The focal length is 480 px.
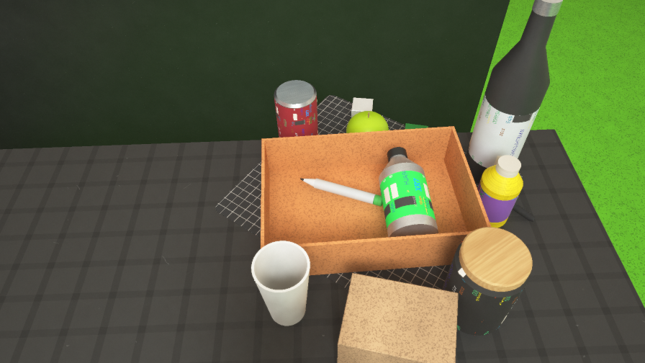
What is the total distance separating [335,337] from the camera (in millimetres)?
605

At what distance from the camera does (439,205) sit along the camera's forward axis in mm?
733

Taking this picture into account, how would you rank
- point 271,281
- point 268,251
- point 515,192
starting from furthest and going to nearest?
point 515,192
point 271,281
point 268,251

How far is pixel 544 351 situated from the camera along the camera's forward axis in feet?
1.933

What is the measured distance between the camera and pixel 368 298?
1.802 feet

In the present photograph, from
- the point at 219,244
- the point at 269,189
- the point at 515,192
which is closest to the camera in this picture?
the point at 515,192

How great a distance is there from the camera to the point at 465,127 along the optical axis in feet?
4.352

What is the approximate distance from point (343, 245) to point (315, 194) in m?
0.158

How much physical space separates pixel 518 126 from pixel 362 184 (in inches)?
9.69

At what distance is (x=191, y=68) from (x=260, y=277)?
0.732 metres

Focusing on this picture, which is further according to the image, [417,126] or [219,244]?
[417,126]

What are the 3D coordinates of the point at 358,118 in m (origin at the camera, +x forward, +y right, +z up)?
(0.774, 0.059, 0.103)

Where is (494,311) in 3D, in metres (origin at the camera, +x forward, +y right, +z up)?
(0.544, 0.197, -0.149)

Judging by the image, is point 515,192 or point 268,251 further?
point 515,192

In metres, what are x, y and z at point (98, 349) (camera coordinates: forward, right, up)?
(0.600, -0.283, -0.212)

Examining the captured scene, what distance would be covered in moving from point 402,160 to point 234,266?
285 millimetres

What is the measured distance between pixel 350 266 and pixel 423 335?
15.9 cm

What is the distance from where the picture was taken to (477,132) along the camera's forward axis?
2.332 feet

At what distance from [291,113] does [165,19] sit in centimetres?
50.9

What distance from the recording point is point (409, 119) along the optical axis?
1.297 metres

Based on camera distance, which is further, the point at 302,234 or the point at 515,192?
the point at 302,234

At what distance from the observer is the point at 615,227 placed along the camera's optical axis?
171.0cm

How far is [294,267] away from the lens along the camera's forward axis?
595 millimetres
